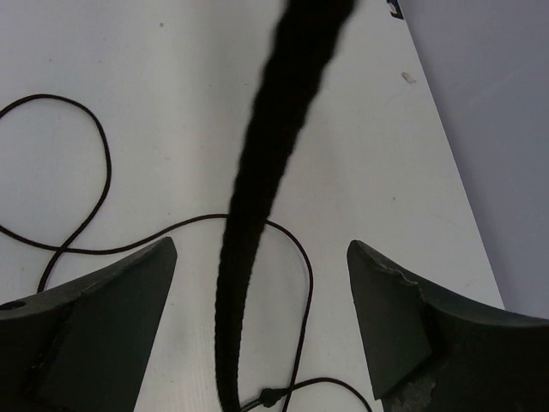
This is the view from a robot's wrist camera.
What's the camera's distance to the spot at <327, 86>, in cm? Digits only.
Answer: 53.2
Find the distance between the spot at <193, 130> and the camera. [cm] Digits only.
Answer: 41.4
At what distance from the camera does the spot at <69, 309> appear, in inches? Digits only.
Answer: 2.9
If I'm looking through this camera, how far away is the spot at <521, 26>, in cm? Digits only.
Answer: 50.2
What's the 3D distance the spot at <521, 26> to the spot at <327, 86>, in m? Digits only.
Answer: 0.301
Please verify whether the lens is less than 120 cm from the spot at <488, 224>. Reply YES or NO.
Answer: YES
